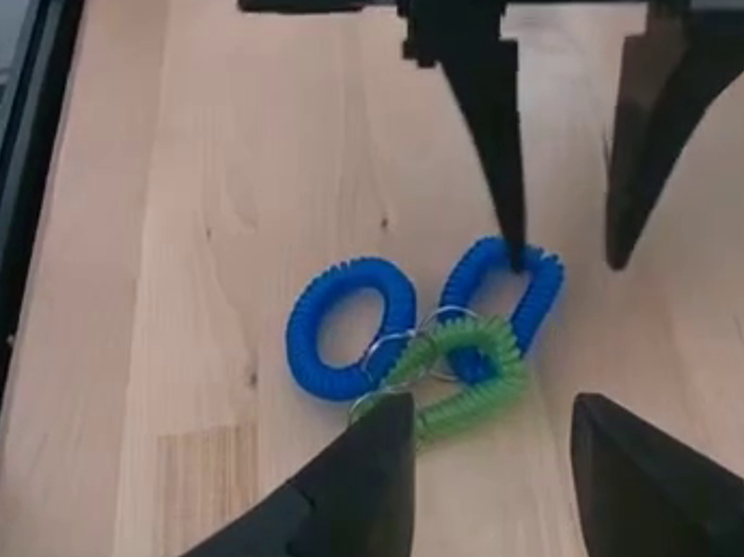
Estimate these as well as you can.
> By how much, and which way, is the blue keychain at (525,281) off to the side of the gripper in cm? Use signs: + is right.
2.2
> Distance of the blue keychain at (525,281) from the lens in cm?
23.9
